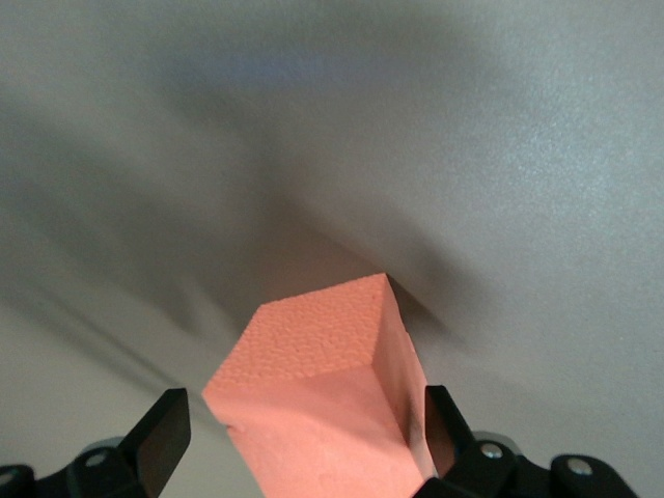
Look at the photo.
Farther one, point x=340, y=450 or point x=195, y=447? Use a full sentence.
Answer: From the camera's viewpoint, the farther of point x=340, y=450 and point x=195, y=447 is point x=195, y=447.
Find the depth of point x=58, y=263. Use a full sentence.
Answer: The scene depth at point x=58, y=263 is 20.1 cm.
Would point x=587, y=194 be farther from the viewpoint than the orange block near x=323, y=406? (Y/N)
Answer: Y
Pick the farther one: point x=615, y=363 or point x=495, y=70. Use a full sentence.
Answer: Between point x=615, y=363 and point x=495, y=70, the one lying at greater depth is point x=615, y=363.
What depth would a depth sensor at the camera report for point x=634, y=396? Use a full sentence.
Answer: The range from the camera to point x=634, y=396 is 17.5 cm.
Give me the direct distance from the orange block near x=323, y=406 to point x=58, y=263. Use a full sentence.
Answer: In the real scene, the orange block near x=323, y=406 and point x=58, y=263 are separated by 16.3 cm, point to point.
